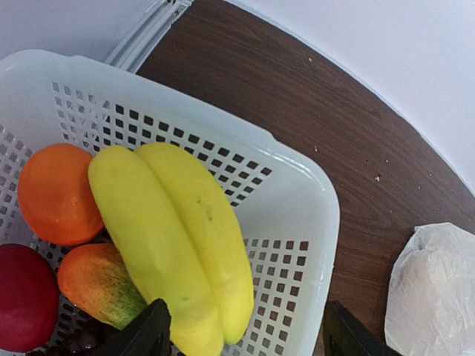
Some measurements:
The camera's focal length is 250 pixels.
Would a hand coming straight in from the left edge of the frame pass the red-green mango at column 96, row 286's horizontal position before reaching the bananas at column 174, row 237's?
a: yes b: no
Answer:
a
Always grabbing the leftmost remaining item in view, which of the bananas at column 174, row 237 or the red-green mango at column 96, row 286 gets picked second?
a: the bananas b: the red-green mango
Answer:
a
